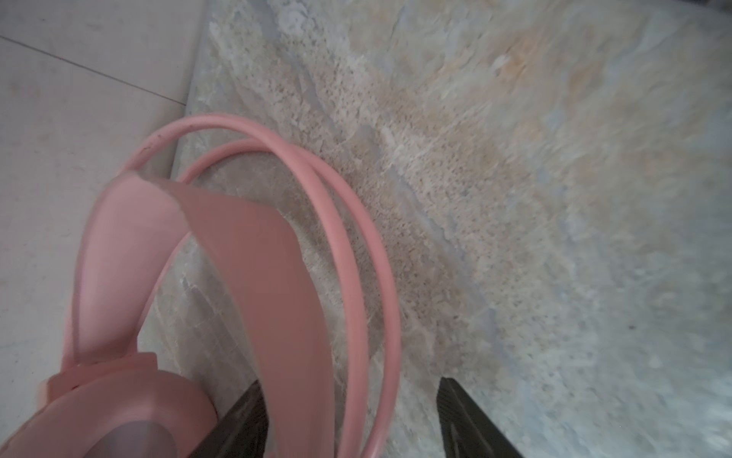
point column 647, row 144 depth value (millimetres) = 73
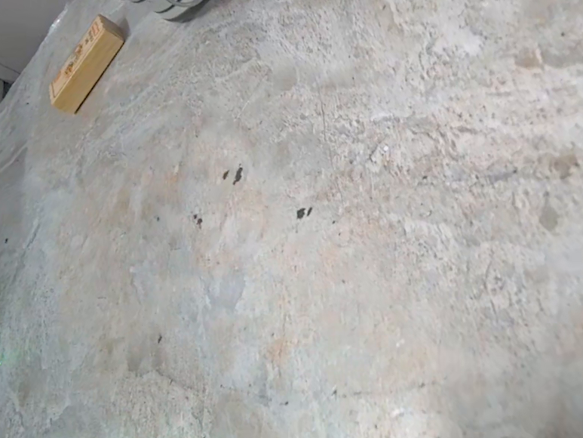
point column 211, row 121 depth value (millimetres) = 248
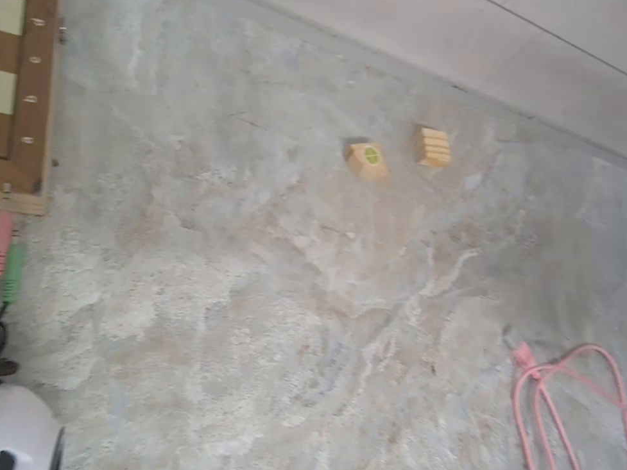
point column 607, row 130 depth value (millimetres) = 623
